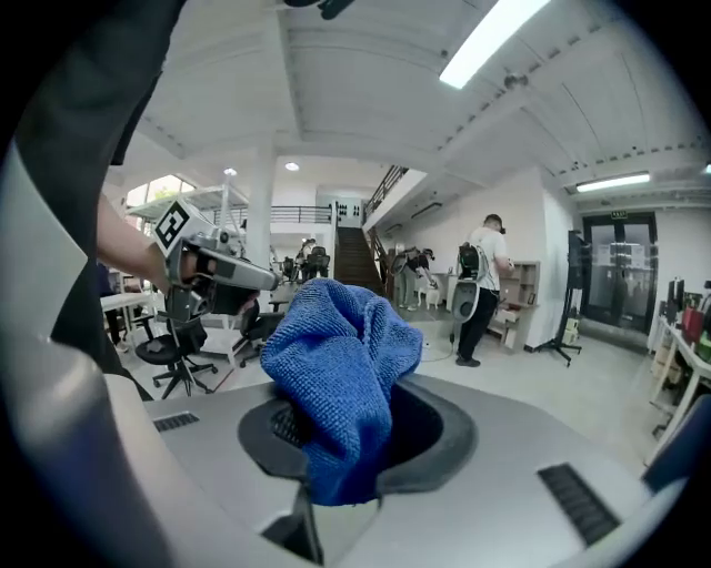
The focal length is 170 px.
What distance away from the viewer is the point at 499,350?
6.502 feet

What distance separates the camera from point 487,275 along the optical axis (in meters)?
1.51

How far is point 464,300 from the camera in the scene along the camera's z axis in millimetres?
1645

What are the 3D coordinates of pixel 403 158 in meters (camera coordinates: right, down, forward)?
(0.639, -1.864, 2.044)

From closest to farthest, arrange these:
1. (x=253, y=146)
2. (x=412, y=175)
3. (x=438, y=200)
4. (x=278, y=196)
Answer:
(x=253, y=146) < (x=412, y=175) < (x=438, y=200) < (x=278, y=196)

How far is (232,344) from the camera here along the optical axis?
5.409ft

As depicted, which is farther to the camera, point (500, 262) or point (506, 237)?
point (506, 237)

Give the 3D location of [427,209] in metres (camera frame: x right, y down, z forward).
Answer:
(1.593, -1.832, 3.610)

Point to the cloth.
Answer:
[339, 367]

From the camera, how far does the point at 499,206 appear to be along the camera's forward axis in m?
2.33

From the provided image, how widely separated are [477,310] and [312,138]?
9.834 ft

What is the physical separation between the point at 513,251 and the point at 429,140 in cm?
215.6

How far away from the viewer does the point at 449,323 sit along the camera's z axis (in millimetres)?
2584

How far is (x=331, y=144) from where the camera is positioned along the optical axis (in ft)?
6.13

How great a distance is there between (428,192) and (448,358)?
352.1 cm

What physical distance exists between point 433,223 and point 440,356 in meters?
3.81

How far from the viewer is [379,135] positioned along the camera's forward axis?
1.87m

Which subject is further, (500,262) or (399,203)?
(399,203)
